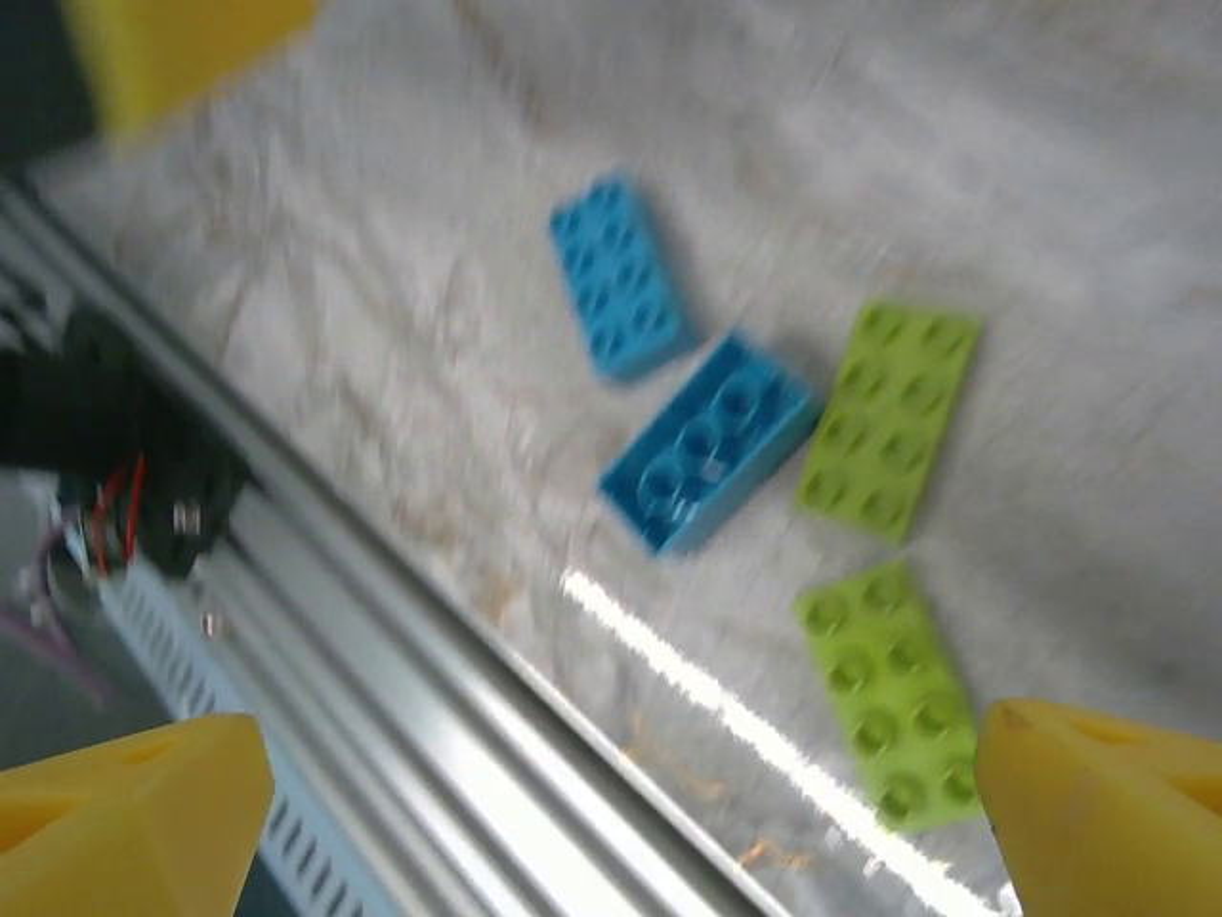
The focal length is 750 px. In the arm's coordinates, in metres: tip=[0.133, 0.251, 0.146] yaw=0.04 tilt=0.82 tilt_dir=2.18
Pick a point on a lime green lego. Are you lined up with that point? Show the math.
Lime green lego: at (902, 705)
Where the gripper would land if lowered vertically: (847, 678)
Error right in the picture ≈ 0.013 m
Error up in the picture ≈ -0.008 m
Picture right, in the arm's axes = (cos(yaw), sin(yaw)) = (cos(0.04), sin(0.04)) = (0.999, 0.040)
Picture up, in the arm's axes = (-sin(yaw), cos(yaw)) = (-0.040, 0.999)
Move = error right × picture right + error up × picture up = 0.013 × (0.999, 0.040) + (-0.008) × (-0.040, 0.999) = (0.013, -0.007) m
New position = tip + move = (0.133, 0.251) + (0.013, -0.007) = (0.146, 0.244) m
Length of the move = √(0.013² + (-0.007)²) = 0.015 m
Lined up (within 0.02 m)? 0.015 < 0.02, so yes
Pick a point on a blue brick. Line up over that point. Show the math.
Blue brick: at (739, 415)
Where the gripper would land if lowered vertically: (847, 678)
Error right in the picture ≈ -0.022 m
Error up in the picture ≈ 0.072 m
Picture right, in the arm's axes = (cos(yaw), sin(yaw)) = (cos(0.04), sin(0.04)) = (0.999, 0.040)
Picture up, in the arm's axes = (-sin(yaw), cos(yaw)) = (-0.040, 0.999)
Move = error right × picture right + error up × picture up = -0.022 × (0.999, 0.040) + 0.072 × (-0.040, 0.999) = (-0.025, 0.071) m
New position = tip + move = (0.133, 0.251) + (-0.025, 0.071) = (0.108, 0.322) m
Length of the move = √((-0.025)² + 0.071²) = 0.075 m
Already lined up (within 0.02 m)? 0.075 ≥ 0.02, so no
